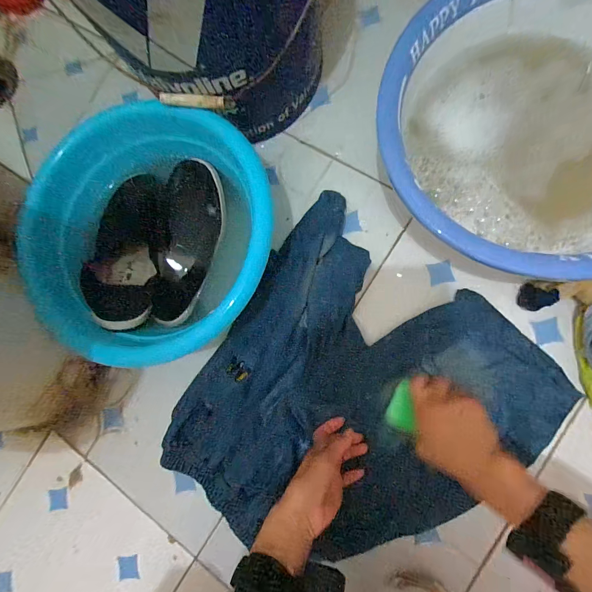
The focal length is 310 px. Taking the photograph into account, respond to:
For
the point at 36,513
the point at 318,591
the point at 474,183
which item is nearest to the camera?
the point at 318,591

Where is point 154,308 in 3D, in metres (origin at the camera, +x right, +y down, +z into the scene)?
(-0.201, 0.018, 0.439)

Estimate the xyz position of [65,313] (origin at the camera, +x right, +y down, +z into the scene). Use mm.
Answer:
(-294, 22, 395)

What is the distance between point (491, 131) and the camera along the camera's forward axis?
0.388 metres

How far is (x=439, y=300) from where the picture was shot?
43.0 centimetres

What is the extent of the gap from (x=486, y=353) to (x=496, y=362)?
0.016 meters

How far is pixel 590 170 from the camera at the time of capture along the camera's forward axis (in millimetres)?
376

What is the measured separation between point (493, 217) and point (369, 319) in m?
0.198

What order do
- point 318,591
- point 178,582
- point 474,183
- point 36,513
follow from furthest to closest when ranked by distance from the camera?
point 36,513
point 178,582
point 474,183
point 318,591

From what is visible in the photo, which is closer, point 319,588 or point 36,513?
point 319,588

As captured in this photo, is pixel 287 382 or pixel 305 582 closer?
pixel 305 582

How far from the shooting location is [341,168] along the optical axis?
1.558ft

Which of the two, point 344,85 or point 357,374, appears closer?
point 357,374

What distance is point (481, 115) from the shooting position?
1.286 ft

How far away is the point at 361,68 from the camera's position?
1.578 ft

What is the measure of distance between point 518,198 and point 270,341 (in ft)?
1.195

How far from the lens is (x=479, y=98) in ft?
1.295

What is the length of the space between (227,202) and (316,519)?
0.406 metres

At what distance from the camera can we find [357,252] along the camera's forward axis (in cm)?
43.0

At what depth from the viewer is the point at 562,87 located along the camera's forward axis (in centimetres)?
37.9

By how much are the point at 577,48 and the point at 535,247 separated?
0.247 metres

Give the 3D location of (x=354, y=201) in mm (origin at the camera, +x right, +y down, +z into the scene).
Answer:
(89, -143, 468)

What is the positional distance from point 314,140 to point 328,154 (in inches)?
1.28
